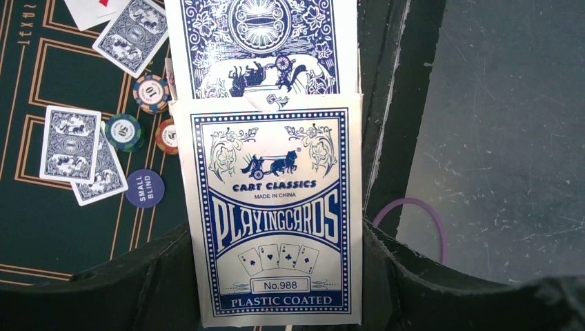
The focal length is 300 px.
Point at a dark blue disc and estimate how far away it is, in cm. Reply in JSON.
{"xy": [145, 188], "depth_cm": 35.6}
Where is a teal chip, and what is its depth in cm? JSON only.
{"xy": [125, 132], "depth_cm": 33.3}
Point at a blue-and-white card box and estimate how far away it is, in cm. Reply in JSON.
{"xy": [276, 228], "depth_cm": 10.5}
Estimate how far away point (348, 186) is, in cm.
10.4
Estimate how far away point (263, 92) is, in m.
0.10
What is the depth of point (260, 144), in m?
0.10
